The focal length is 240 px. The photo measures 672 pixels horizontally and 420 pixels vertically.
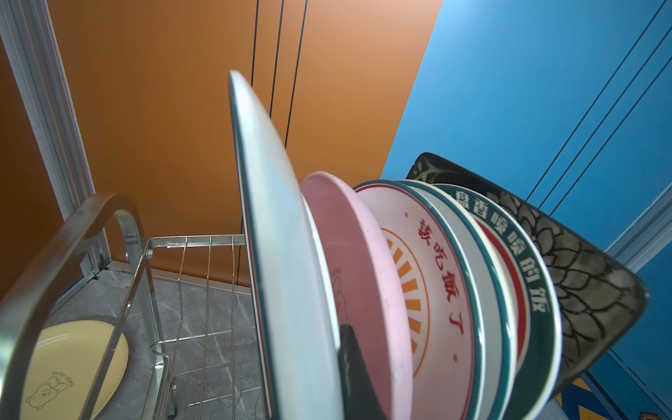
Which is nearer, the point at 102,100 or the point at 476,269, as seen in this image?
the point at 476,269

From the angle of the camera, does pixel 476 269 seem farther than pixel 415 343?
No

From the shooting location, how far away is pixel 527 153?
1.515 feet

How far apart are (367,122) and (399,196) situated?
29.2cm

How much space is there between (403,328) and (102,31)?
1.907 feet

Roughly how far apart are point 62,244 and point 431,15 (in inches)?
19.01

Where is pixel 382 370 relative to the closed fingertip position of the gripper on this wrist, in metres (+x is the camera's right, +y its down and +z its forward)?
(0.024, 0.014, 0.003)

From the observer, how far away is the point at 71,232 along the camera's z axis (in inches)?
5.05

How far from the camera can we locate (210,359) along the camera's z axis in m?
0.461

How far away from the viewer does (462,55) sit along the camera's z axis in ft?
1.275

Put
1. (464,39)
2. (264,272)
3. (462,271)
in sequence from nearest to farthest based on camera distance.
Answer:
1. (264,272)
2. (462,271)
3. (464,39)

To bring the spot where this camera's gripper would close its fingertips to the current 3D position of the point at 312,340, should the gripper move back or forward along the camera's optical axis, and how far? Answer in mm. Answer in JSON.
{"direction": "back", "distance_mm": 26}

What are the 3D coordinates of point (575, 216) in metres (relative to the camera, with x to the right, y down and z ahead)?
(0.550, 0.028, 0.524)

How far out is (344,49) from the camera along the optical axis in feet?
1.274

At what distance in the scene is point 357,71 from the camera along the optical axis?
40.3cm

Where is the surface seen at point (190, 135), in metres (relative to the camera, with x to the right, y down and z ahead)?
(-0.266, -0.124, 0.458)

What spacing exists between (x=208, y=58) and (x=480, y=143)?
51.5 cm

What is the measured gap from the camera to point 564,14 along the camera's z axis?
36.2 cm

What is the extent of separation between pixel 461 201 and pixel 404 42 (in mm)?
297

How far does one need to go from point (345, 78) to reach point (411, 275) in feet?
1.132

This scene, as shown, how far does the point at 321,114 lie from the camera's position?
43.6 cm

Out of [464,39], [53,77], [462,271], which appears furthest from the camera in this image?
[53,77]

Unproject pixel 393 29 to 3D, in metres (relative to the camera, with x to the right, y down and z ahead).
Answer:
(0.104, -0.259, 0.374)

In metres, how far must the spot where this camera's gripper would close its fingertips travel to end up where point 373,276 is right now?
0.032

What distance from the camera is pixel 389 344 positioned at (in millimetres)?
95

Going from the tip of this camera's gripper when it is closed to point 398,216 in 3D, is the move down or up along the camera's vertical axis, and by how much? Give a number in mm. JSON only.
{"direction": "up", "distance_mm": 40}

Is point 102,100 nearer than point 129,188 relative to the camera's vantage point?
Yes
